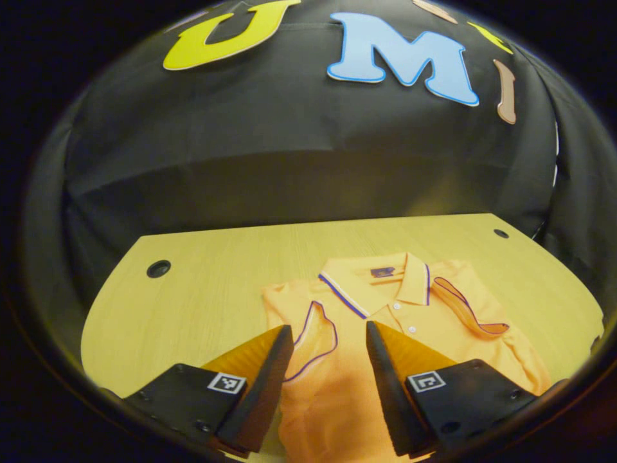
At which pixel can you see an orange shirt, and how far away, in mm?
(432, 334), 187 mm

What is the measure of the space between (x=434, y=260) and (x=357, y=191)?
23.5cm

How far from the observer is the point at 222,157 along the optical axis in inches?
14.66

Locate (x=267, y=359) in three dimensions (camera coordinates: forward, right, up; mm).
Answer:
(95, -26, -82)

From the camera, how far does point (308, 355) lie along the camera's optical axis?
0.187m

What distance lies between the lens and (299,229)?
1.408ft

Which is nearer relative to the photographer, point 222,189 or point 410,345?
point 410,345

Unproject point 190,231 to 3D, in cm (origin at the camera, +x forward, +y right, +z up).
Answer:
(45.4, -29.6, 0.3)

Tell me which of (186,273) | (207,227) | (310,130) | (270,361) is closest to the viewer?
(270,361)

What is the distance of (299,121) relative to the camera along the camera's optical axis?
0.349 m

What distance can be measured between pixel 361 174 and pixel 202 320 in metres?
0.420

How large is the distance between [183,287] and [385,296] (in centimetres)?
30.6

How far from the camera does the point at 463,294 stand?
0.226 meters

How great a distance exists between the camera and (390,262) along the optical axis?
0.322 m

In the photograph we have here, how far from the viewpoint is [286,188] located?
1.389 ft

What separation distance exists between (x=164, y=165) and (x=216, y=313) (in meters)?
0.378

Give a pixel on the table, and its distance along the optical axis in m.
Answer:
(207, 289), 0.272 m

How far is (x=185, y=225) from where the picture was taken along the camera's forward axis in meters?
0.445
